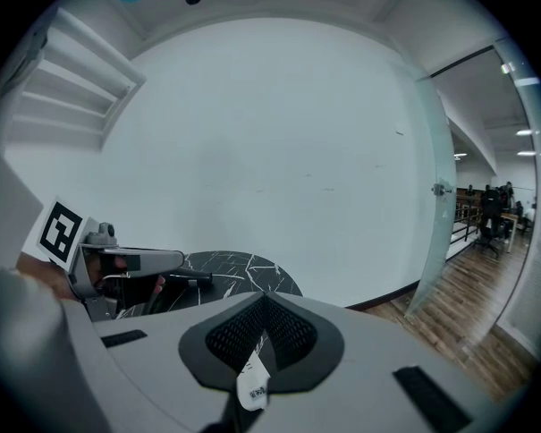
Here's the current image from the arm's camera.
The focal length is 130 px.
If I'm looking through this camera, how far away is the spot at pixel (228, 183)? Answer: 26.1 inches.
Depth to the spot at pixel (297, 252), please. Answer: 29.2 inches.
Which of the spot at pixel (328, 131) or the spot at pixel (356, 250) is the shorter distance from the camera? Answer: The spot at pixel (328, 131).
Straight-line distance, the spot at pixel (295, 197) to the spot at pixel (328, 131)? Answer: 16.4 inches.
What depth would a depth sensor at the camera report for the spot at pixel (295, 197)? Answer: 27.3 inches.
